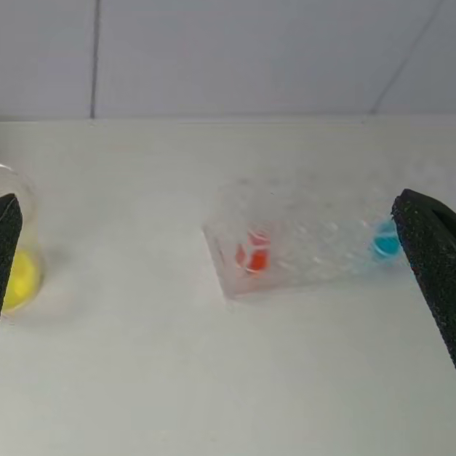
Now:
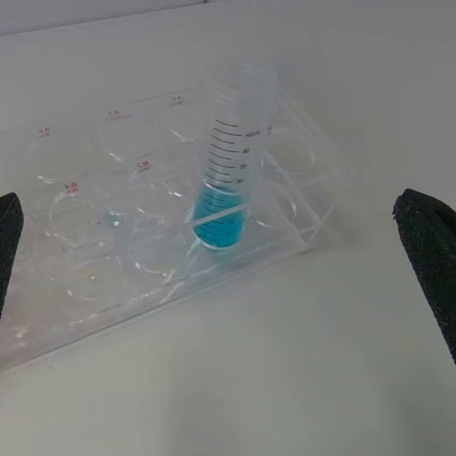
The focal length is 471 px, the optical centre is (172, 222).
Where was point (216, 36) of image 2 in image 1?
[383, 134]
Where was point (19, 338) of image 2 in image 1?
[275, 278]
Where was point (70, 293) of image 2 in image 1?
[300, 263]
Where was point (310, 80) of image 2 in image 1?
[445, 172]
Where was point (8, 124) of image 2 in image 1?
[262, 167]
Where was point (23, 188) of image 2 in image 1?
[273, 203]
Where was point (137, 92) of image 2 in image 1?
[334, 161]
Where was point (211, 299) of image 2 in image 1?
[375, 284]
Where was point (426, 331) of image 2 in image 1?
out of view
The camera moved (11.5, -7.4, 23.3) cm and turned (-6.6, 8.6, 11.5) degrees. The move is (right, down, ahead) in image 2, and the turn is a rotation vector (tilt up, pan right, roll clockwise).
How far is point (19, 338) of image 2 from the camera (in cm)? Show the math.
In image 1: (275, 278)
Lens distortion: small
Without the rotation = (275, 278) rotated by (6.6, -8.6, -11.5) degrees = (206, 209)
Shift in x = 206 - 19 = 187 px
Pixels from centre = 206 - 172 = 34 px
Depth = (focal length * move right - pixels from centre * move ahead) / shift = (471 * 11.5 - 34 * 23.3) / 187 = (5416.5 - 792.2) / 187 = 4624.3 / 187 = 24.7 cm
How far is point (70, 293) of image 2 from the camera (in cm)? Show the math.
In image 1: (300, 263)
Lens distortion: small
Without the rotation = (300, 263) rotated by (6.6, -8.6, -11.5) degrees = (227, 190)
Shift in x = 227 - 70 = 157 px
Pixels from centre = 227 - 172 = 55 px
Depth = (focal length * move right - pixels from centre * move ahead) / shift = (471 * 11.5 - 55 * 23.3) / 157 = (5416.5 - 1281.5) / 157 = 4135 / 157 = 26.3 cm
